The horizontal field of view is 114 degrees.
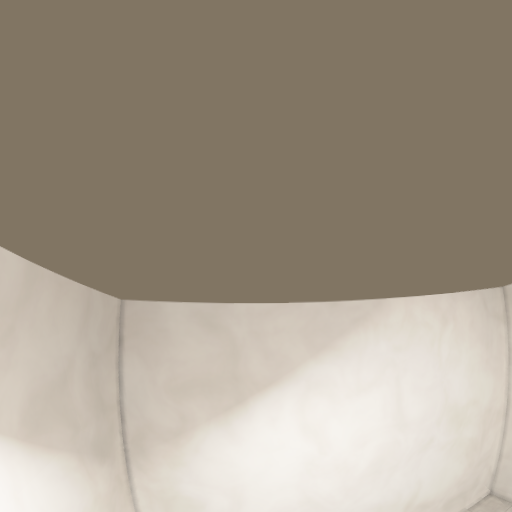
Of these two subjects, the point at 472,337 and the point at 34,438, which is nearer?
the point at 34,438

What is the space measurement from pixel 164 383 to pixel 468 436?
2556mm

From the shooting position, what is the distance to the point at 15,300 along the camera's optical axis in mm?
571

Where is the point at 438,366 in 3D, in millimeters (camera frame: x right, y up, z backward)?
(1396, -845, -1500)

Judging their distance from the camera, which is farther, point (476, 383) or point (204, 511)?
point (476, 383)

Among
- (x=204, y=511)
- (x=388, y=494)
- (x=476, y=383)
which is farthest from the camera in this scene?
(x=476, y=383)

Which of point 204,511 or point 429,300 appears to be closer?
point 204,511

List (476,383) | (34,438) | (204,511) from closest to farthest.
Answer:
(34,438) → (204,511) → (476,383)

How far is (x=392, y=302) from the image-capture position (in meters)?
1.62

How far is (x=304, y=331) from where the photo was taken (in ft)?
4.99

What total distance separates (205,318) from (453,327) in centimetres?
191.4

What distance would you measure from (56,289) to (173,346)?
0.80 m

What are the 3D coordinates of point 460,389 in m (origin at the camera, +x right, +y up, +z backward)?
(1.683, -1.098, -1.446)

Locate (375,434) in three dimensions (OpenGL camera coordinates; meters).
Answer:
(0.814, -1.216, -1.330)

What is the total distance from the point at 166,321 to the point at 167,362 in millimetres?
252

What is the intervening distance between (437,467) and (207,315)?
227.8 centimetres

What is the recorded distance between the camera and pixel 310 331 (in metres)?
1.52

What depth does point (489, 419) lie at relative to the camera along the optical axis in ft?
4.44

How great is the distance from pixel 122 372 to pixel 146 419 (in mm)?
330

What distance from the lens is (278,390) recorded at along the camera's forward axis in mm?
1399

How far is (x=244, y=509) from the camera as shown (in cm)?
110.8

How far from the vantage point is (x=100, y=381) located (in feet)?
3.59

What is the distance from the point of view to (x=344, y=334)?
1534mm
